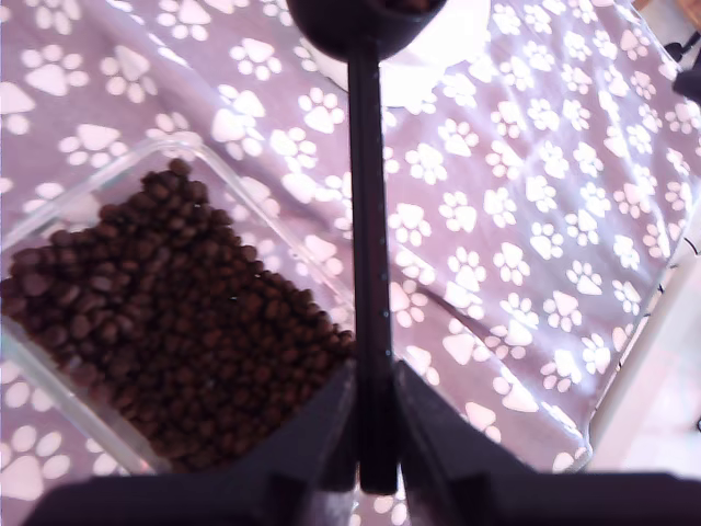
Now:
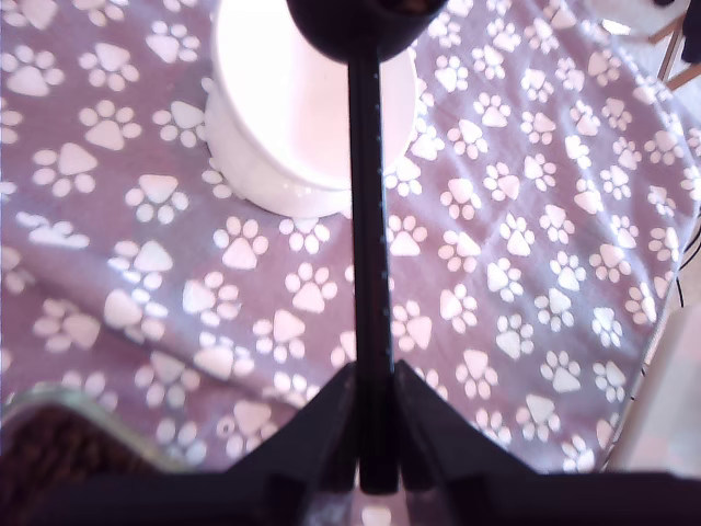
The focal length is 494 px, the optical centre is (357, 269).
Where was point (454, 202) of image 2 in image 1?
[502, 121]
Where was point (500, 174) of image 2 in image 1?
[542, 108]
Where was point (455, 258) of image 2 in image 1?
[500, 165]
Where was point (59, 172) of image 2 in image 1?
[179, 20]
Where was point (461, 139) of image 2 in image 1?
[512, 73]
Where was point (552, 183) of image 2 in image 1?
[586, 126]
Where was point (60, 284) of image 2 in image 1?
[180, 95]
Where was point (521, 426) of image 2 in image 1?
[548, 315]
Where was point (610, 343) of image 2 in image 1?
[629, 266]
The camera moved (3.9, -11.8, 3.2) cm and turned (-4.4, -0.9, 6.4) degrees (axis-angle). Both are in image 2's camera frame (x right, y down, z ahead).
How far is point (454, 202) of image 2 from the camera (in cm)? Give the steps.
Match in image 1: (502, 121)
Lens distortion: small
Without the rotation = (502, 121) rotated by (4.4, 0.9, -6.4) degrees = (494, 61)
Disparity in y = 61 - 202 = -141 px
Pixels from centre = 61 - 269 = -208 px
Depth = (focal length * move down - pixels from centre * move ahead) / disparity = (494 * (-11.8) - (-208) * 3.2) / (-141) = (-5829.2 - (-665.6)) / (-141) = -5163.6 / (-141) = 36.6 cm
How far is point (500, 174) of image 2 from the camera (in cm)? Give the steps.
Match in image 1: (542, 108)
Lens distortion: small
Without the rotation = (542, 108) rotated by (4.4, 0.9, -6.4) degrees = (535, 43)
Disparity in y = 43 - 174 = -131 px
Pixels from centre = 43 - 269 = -226 px
Depth = (focal length * move down - pixels from centre * move ahead) / disparity = (494 * (-11.8) - (-226) * 3.2) / (-131) = (-5829.2 - (-723.2)) / (-131) = -5106 / (-131) = 39.0 cm
